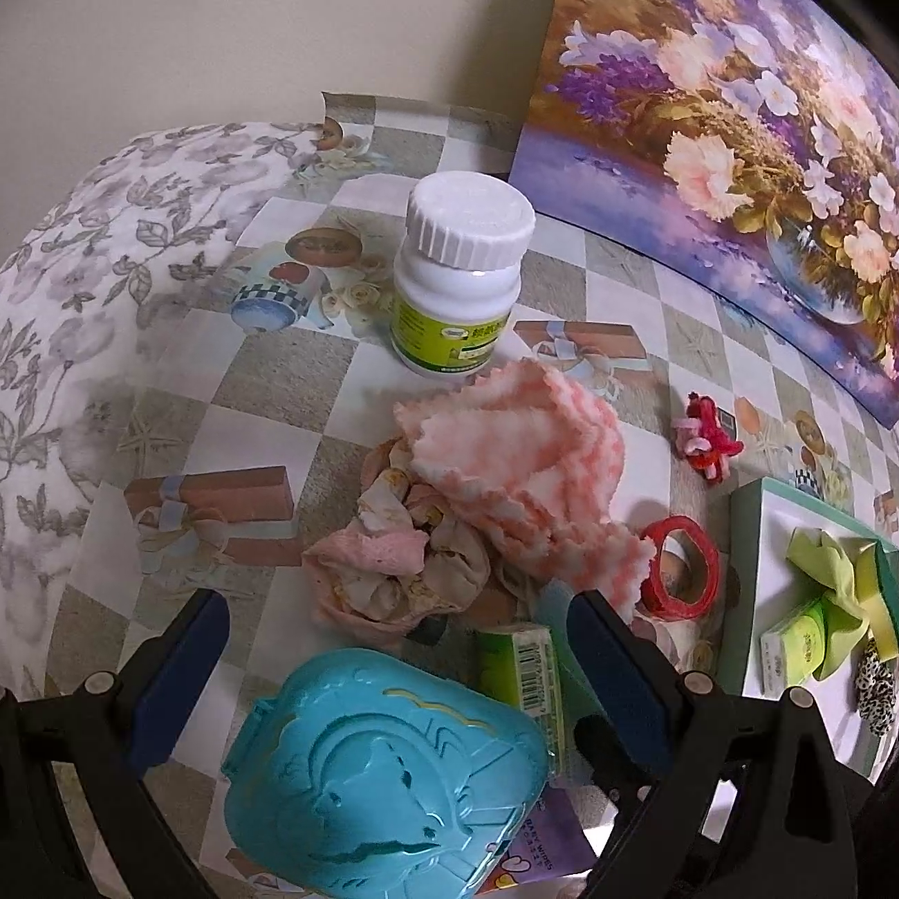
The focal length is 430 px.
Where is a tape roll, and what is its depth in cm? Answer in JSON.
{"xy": [660, 604], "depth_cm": 17.9}
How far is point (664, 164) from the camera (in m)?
0.209
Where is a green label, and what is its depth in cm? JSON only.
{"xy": [433, 344], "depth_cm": 19.2}
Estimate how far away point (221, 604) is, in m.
0.104
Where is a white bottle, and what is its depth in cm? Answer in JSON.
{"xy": [456, 266], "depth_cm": 14.6}
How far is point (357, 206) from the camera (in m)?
0.275
